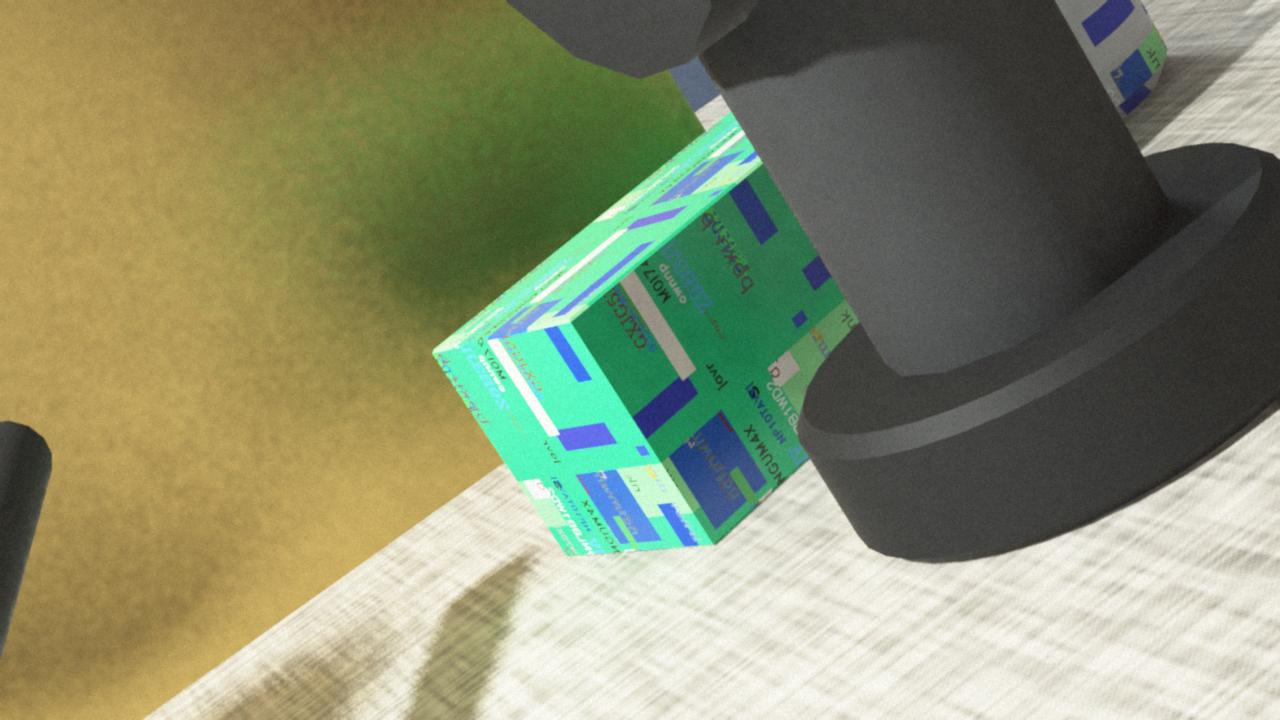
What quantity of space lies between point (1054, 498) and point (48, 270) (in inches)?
15.10

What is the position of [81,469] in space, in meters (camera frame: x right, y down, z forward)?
(-0.176, 0.035, 0.806)

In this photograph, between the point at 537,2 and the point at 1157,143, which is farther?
the point at 1157,143

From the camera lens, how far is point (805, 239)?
0.68 metres

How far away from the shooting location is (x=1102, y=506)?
0.53 meters

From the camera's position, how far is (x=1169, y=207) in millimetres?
572

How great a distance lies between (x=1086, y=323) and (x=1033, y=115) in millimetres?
45

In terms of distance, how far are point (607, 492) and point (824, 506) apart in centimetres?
6.9

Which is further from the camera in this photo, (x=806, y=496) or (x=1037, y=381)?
(x=806, y=496)

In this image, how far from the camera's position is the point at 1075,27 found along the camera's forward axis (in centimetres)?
77.9

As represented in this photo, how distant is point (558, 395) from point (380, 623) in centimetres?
13.3

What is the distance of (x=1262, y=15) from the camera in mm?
808

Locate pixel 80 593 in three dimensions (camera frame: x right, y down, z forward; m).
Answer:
(-0.177, 0.074, 0.809)

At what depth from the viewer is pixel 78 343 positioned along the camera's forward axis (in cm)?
80.2

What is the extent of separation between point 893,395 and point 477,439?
30.0 centimetres

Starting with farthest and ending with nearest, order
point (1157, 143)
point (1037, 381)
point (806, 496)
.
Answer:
1. point (1157, 143)
2. point (806, 496)
3. point (1037, 381)

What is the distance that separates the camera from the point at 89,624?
0.81 metres

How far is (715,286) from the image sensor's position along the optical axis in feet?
2.18

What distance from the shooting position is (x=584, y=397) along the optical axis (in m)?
0.66

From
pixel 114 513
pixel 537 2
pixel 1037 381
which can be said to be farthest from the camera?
pixel 114 513

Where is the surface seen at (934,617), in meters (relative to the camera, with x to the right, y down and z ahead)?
(0.062, 0.054, 0.538)

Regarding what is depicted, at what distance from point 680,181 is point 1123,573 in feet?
0.79
